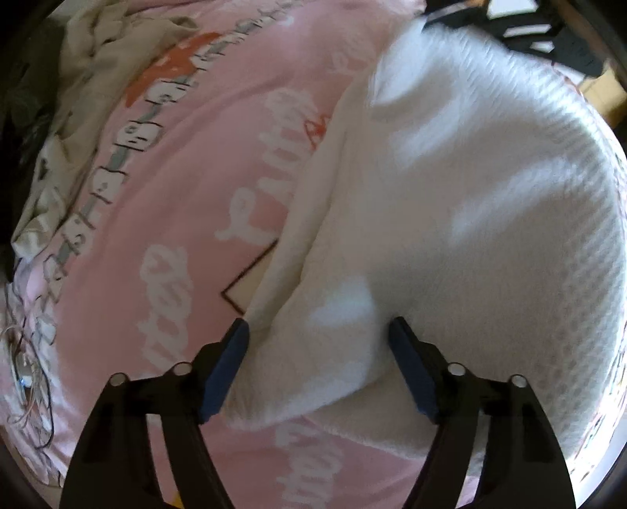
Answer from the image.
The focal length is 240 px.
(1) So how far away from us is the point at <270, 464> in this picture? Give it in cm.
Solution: Approx. 13.0 cm.
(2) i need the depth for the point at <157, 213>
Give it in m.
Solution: Approx. 0.168 m.
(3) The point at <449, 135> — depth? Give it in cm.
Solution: Approx. 13.2 cm.
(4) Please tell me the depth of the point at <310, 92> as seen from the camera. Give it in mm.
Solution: Approx. 195 mm.
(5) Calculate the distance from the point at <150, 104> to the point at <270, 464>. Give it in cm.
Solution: Approx. 37.5 cm.
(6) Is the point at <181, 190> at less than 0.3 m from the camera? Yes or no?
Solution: Yes.
